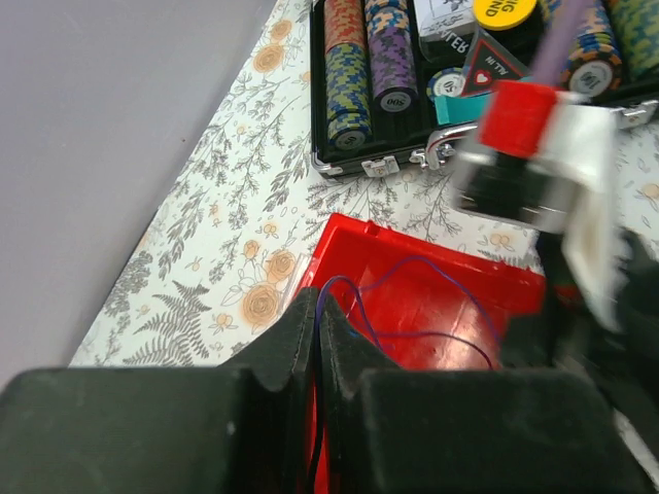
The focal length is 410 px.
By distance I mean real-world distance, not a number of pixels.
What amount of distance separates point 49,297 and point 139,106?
0.695ft

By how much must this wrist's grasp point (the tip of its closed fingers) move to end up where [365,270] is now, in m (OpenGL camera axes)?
(0.037, 0.002, -0.181)

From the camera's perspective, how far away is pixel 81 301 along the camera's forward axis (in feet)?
1.415

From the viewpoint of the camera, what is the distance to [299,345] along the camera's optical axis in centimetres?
9.0

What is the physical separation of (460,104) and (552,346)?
0.819ft

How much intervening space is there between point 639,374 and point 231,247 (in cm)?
34.5

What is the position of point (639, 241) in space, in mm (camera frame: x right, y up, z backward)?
(122, 4, -152)

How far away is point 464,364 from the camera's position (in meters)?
0.294

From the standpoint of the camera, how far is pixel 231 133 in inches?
17.89

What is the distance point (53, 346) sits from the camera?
42.3 cm

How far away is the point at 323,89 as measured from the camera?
37.5cm

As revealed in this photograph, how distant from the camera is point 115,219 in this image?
0.430 metres

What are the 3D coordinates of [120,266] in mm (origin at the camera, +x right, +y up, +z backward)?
(-227, -17, -456)

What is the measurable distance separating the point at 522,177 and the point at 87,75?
1.242 ft

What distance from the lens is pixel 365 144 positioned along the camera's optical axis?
0.336 metres

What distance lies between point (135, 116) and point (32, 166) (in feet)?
0.351

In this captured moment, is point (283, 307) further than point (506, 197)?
Yes

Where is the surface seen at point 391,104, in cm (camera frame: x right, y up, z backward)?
(6.2, 12.9, -35.5)

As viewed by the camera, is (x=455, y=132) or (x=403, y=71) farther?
(x=403, y=71)

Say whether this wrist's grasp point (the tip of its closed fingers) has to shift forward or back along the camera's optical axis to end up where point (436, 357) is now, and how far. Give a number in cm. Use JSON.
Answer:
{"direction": "forward", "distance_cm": 15.3}

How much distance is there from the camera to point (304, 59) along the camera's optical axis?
1.468 ft

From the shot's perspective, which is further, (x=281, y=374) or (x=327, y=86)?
(x=327, y=86)

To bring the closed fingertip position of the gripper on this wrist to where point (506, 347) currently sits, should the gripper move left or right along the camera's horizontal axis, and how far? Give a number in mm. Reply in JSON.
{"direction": "right", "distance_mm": 68}

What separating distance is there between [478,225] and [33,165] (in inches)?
14.89

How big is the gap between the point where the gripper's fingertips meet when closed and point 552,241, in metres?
0.097

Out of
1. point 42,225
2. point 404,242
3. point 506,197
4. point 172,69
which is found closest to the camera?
point 506,197

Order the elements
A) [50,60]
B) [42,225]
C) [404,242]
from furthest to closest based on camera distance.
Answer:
[42,225] > [50,60] > [404,242]
